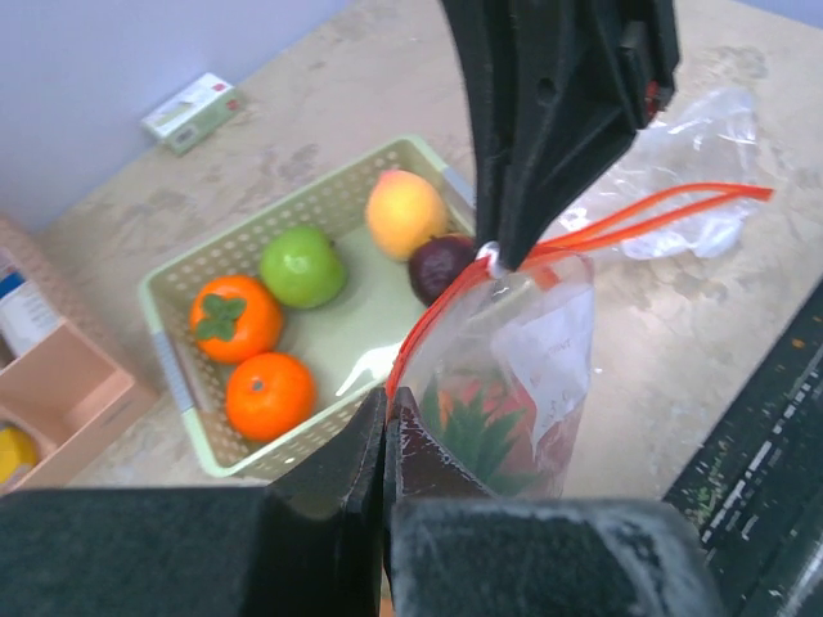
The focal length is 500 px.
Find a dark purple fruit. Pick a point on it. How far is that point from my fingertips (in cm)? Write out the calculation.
Where the fingertips would meet: at (390, 397), depth ≈ 14.8 cm
Dark purple fruit: at (439, 262), depth ≈ 42.4 cm
Ahead = object depth - fingertip depth = 42.4 - 14.8 = 27.6 cm
Right of the fingertips ≈ 2.6 cm
Down from the fingertips ≈ -6.7 cm
Total distance = sqrt(ahead^2 + right^2 + down^2) = sqrt(27.6^2 + 2.6^2 + (-6.7)^2) = 28.5 cm
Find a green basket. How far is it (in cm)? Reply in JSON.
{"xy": [347, 339], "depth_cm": 47.7}
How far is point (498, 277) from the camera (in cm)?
22.5
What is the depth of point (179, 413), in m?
0.469
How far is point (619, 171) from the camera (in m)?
0.526
